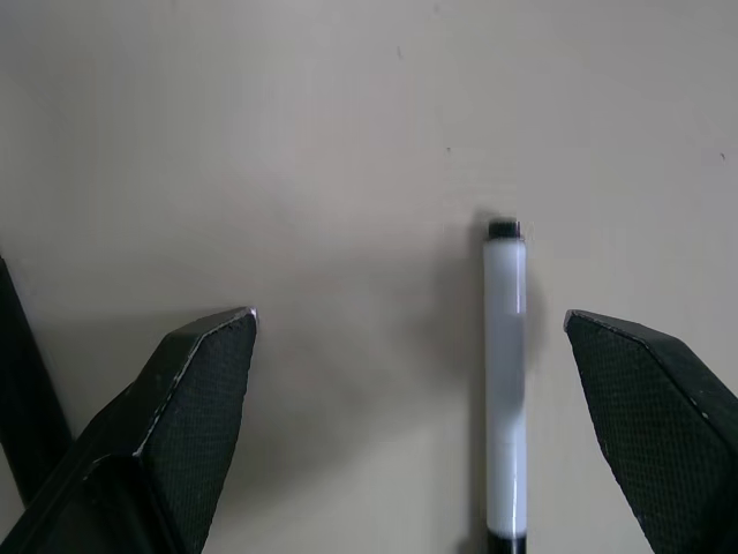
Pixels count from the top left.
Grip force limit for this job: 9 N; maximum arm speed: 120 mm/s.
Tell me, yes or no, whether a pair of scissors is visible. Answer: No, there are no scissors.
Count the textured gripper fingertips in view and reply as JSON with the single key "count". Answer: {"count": 2}
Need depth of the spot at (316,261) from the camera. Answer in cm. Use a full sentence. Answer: The image puts the spot at (316,261) at a depth of 10.4 cm.
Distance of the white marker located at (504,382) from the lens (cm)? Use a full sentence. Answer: In camera coordinates, the white marker located at (504,382) has a depth of 10.8 cm.
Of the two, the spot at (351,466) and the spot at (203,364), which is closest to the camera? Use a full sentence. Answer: Of the spot at (351,466) and the spot at (203,364), the shallower in depth is the spot at (203,364).
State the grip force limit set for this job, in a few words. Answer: 9 N
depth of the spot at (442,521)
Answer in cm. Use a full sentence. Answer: In camera coordinates, the spot at (442,521) has a depth of 11.1 cm.
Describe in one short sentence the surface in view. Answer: It is a plain, pale surface with a few small dark specks.
